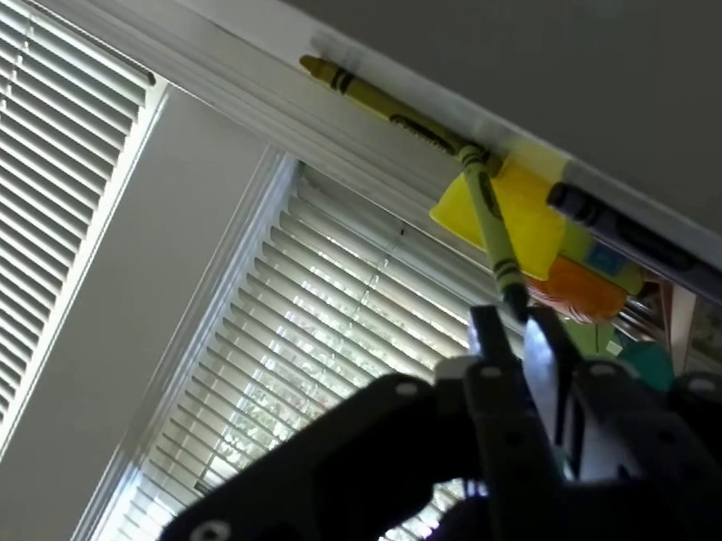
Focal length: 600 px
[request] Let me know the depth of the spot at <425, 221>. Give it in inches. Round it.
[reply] approximately 22 in
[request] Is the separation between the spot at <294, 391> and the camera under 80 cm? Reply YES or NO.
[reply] YES
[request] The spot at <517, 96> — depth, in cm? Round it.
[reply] approximately 11 cm
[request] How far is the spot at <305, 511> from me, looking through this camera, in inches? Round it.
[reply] approximately 4 in
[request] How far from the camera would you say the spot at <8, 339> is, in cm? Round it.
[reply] approximately 74 cm
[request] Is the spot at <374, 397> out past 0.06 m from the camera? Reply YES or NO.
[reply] YES
